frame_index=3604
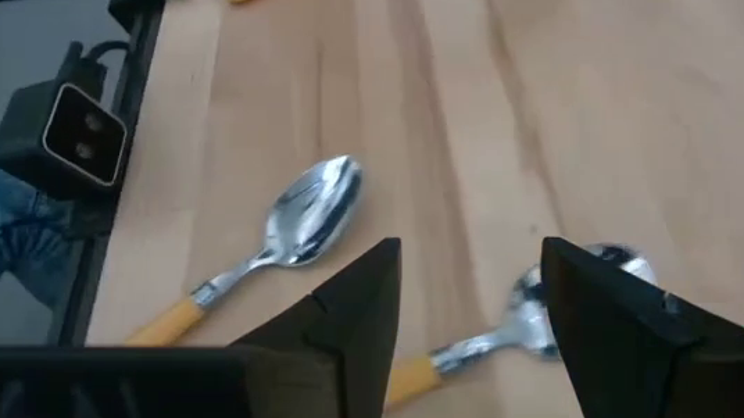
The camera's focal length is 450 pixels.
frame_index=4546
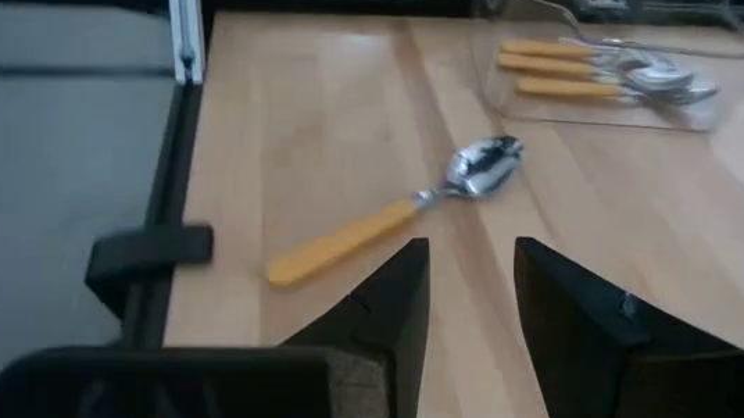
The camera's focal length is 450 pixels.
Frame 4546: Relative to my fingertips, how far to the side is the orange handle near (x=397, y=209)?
It comes to 3.2 cm left.

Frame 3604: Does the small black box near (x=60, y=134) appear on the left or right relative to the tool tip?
The answer is left.

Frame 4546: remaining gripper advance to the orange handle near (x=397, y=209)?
Roughly 16.1 cm.

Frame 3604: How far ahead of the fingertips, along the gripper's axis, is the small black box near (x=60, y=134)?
Looks like 10.5 cm.

